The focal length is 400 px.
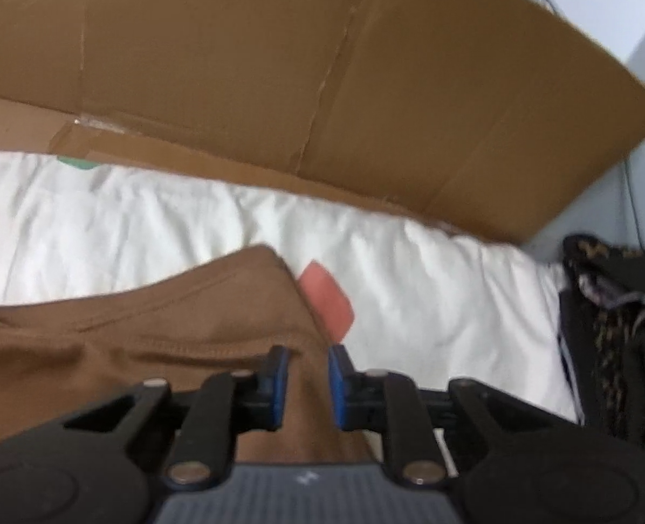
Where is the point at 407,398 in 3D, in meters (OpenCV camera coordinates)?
(0.020, 0.032, 0.087)

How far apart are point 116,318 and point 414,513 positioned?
6.82 inches

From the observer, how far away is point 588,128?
21.7 cm

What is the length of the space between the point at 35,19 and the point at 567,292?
515 mm

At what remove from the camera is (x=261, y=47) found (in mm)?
230

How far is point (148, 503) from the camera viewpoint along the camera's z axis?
0.049m

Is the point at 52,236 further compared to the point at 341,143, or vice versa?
the point at 341,143

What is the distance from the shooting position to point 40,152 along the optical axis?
0.825 feet

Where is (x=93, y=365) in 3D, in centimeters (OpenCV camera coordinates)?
(-10.4, 4.8, 15.4)

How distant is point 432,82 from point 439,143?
51mm

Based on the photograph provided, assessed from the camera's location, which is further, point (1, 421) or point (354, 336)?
point (354, 336)

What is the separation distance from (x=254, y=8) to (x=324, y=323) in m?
0.202

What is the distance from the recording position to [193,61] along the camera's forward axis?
24.3 centimetres

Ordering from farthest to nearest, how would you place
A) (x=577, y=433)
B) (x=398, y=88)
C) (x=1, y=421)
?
1. (x=398, y=88)
2. (x=1, y=421)
3. (x=577, y=433)

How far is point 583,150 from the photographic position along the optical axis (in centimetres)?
23.4

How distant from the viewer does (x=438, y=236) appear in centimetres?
28.9

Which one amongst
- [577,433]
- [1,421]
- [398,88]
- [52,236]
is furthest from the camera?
[398,88]

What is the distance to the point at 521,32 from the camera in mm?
177

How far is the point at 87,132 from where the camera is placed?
277mm

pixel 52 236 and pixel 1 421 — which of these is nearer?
pixel 1 421

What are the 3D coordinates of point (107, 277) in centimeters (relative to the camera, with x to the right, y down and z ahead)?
(-12.2, 0.9, 20.1)

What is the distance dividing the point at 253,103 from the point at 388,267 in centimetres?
15.0

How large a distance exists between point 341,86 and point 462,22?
9.1 centimetres
